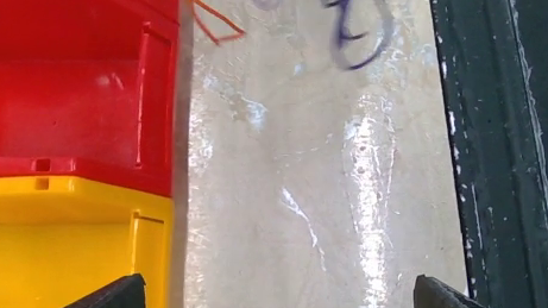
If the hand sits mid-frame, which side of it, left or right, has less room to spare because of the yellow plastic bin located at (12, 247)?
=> left
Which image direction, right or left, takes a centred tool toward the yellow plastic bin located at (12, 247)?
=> left
